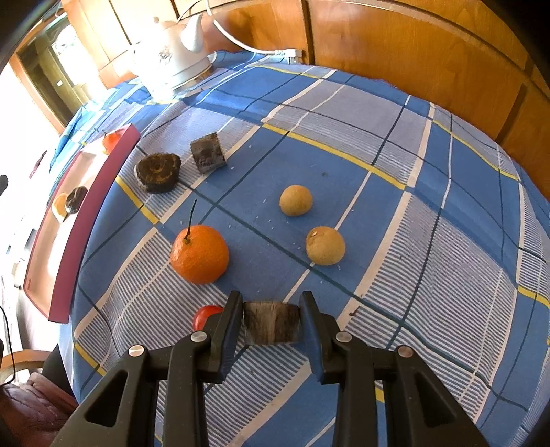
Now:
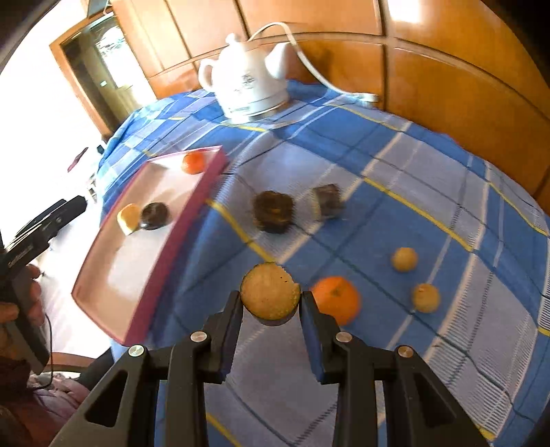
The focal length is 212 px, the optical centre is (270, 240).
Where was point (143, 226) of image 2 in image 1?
[69, 211]
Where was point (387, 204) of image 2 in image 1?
[284, 145]
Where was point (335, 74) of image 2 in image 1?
[259, 37]
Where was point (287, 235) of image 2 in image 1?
[173, 193]
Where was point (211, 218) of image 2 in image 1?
[112, 191]
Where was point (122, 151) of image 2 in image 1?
[69, 147]
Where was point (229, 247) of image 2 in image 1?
[123, 214]
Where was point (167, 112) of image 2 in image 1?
[110, 102]
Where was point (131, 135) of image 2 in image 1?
[78, 130]
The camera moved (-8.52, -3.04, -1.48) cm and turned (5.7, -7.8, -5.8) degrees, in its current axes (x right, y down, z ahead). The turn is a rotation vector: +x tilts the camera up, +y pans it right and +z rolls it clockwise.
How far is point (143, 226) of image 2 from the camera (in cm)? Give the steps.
Same point in image 1: (69, 211)
Lens distortion: too large to triangulate
Depth ≈ 25.7 cm
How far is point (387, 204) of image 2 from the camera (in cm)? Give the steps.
Same point in image 1: (284, 145)
Lens distortion: too large to triangulate
Depth ≈ 21.9 cm
